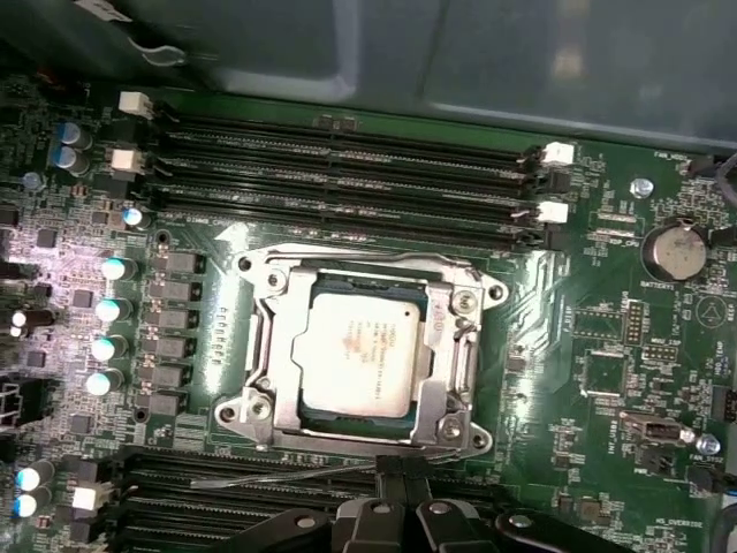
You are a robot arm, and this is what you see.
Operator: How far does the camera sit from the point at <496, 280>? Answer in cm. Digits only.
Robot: 17.1
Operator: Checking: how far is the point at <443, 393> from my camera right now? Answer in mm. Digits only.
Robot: 163
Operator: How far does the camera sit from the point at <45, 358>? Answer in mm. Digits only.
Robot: 167
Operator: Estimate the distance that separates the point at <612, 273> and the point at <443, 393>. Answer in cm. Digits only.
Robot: 7.9
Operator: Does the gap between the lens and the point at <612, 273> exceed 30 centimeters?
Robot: Nope.
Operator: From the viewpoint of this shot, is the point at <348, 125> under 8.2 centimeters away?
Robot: Nope.
